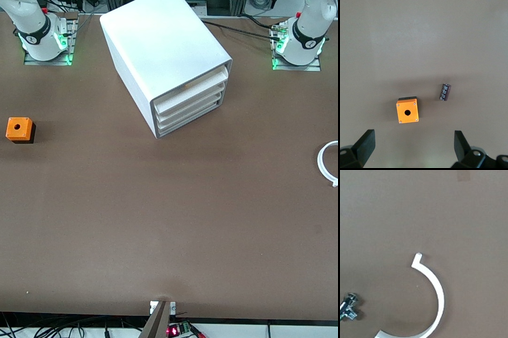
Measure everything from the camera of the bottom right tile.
Relative to the camera, the point at 380,274 sits at a depth of 620 millimetres.
The estimated depth of the white curved strip located at 441,301 from the camera is 598 millimetres.
In this image, the depth of the point at 453,201 is roughly 582 millimetres.
